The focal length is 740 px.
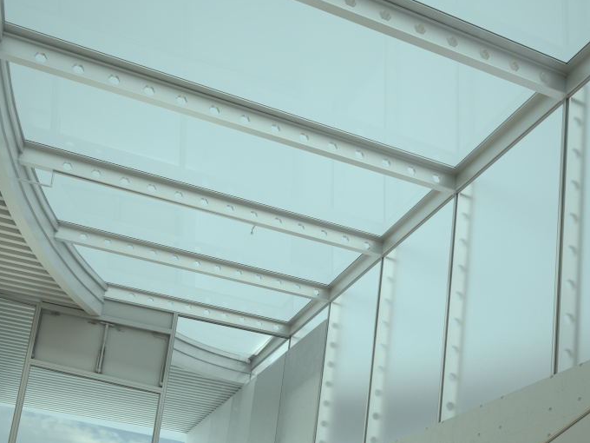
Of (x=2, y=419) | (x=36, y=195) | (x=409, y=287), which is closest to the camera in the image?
(x=409, y=287)

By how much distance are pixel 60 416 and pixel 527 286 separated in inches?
285

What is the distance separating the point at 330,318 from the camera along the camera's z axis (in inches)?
433

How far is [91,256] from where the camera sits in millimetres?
11040

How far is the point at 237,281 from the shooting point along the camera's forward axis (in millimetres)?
10829

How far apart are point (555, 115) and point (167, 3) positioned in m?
3.34

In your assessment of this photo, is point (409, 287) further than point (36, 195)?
No

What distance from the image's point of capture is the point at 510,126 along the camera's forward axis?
7.67 meters

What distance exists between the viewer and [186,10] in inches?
268

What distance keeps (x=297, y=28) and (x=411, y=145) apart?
185 cm

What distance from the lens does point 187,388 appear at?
11.6m

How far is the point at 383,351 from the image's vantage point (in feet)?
29.1

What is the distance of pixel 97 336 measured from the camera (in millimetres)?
11504

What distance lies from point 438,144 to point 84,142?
12.1 feet

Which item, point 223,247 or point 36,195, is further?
point 223,247

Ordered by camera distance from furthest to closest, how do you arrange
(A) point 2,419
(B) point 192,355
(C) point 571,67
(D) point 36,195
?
(B) point 192,355 → (A) point 2,419 → (D) point 36,195 → (C) point 571,67

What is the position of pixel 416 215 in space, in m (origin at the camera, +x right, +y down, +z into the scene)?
(1.42, -0.06, 9.13)

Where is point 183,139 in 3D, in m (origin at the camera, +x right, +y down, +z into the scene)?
(-1.14, -0.77, 8.35)

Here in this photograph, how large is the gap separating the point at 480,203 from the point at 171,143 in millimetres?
3240

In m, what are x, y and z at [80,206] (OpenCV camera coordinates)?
(-2.64, -0.14, 9.78)

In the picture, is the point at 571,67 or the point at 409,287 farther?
the point at 409,287

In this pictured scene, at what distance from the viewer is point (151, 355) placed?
11659mm

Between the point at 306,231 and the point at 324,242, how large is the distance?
27cm
